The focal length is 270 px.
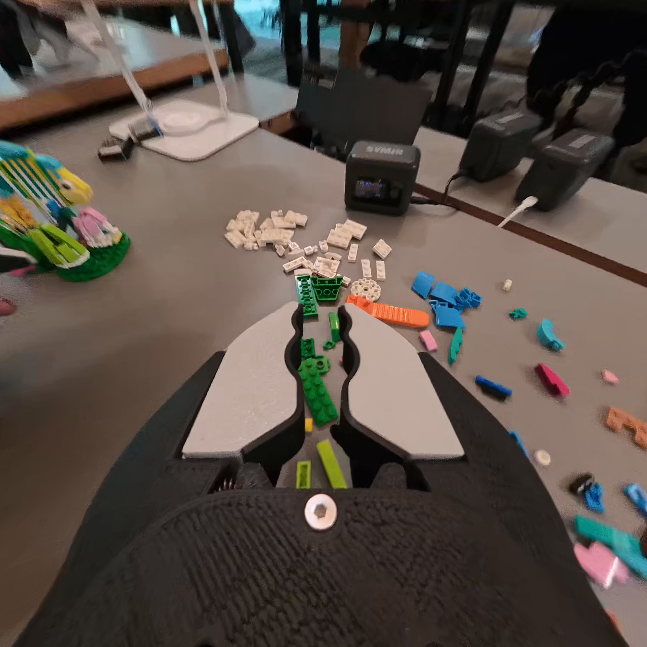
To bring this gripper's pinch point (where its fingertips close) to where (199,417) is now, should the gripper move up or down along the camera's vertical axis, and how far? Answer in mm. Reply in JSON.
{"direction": "down", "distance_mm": 33}

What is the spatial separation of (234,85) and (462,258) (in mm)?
654

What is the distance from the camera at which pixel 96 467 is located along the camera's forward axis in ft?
0.58

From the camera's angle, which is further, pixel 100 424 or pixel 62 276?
pixel 62 276

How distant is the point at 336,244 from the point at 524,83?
366.5 cm

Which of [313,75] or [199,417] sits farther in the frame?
[313,75]

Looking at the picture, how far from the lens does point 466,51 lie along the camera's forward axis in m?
2.29

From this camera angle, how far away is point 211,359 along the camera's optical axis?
0.09 meters

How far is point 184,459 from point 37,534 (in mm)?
189

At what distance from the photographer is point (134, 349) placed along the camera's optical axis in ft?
0.74

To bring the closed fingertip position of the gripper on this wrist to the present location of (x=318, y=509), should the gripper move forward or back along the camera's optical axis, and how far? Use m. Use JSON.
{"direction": "back", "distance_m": 0.092}

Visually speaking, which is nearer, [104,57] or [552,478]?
[552,478]

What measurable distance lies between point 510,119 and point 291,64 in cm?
202.2

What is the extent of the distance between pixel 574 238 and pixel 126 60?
853 millimetres

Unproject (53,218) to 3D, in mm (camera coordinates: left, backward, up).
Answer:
(256, -257, 99)

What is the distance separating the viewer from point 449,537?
46mm

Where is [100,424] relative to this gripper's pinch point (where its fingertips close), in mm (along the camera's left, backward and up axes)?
(158, -48, -80)

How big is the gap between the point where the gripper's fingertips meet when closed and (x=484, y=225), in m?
0.27

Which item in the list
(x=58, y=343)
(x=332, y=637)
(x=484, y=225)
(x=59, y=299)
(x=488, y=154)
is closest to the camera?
(x=332, y=637)

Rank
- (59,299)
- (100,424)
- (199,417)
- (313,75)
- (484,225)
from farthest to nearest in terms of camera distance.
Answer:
1. (313,75)
2. (484,225)
3. (59,299)
4. (100,424)
5. (199,417)

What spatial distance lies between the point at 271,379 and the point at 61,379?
0.23m

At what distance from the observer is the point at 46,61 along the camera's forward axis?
1.867 ft

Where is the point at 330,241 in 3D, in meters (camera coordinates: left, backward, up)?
(-0.007, -0.292, 0.088)

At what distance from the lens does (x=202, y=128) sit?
0.46 metres

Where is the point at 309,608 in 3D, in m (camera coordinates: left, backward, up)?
(0.002, -0.039, -0.041)

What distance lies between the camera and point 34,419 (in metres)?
0.20

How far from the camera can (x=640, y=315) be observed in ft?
0.77
